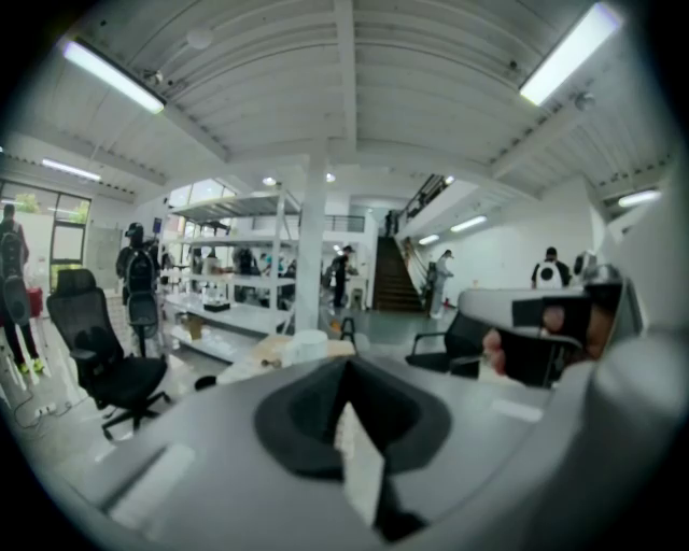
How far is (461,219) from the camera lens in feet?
12.21

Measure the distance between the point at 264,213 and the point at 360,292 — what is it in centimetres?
278.1

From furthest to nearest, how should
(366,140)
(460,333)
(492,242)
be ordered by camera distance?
1. (492,242)
2. (366,140)
3. (460,333)

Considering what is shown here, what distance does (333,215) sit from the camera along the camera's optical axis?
7298 mm

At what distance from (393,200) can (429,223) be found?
14.722 feet

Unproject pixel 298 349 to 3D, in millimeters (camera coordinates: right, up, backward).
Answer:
(-170, -263, -542)

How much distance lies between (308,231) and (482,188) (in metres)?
2.77

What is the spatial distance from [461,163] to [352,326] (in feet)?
8.37

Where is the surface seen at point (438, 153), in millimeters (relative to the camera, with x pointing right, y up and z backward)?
(1190, 1585, -1630)

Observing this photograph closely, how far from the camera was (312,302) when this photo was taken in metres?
1.77

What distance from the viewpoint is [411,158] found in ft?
5.42

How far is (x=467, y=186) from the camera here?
219.5 cm

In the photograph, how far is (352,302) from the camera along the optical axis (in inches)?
156.99

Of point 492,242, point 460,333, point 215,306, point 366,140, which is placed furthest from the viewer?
point 492,242

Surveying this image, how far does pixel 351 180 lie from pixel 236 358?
25.101 ft

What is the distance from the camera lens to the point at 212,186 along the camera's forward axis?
455.0cm

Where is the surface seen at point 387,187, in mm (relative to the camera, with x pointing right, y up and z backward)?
(1892, 4109, -6882)

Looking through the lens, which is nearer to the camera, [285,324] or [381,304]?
[285,324]

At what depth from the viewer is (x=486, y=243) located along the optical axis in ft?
10.21

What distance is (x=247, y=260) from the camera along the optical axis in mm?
2980

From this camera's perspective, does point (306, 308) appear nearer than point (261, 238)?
No

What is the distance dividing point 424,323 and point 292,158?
11.661ft

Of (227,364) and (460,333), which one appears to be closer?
(460,333)
